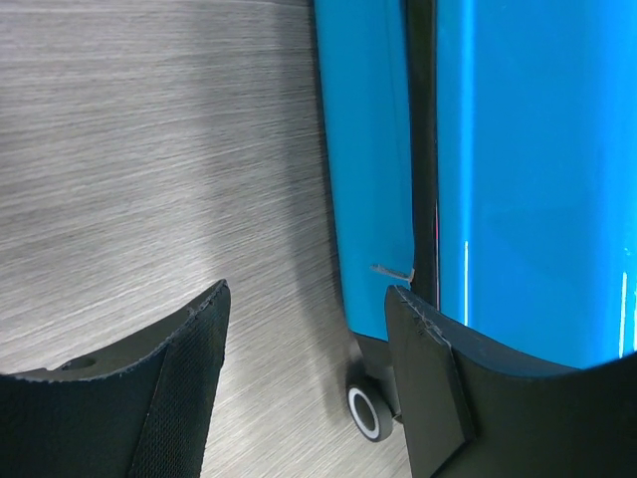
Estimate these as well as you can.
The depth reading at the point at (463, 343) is 3.4 inches.
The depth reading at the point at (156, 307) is 9.9 inches.
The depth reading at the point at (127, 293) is 9.4 inches.
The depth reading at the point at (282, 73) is 11.9 inches.
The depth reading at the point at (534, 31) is 7.3 inches.
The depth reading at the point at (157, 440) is 3.1 inches.
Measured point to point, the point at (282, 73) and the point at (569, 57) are 7.7 inches apart.
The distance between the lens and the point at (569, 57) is 7.1 inches.
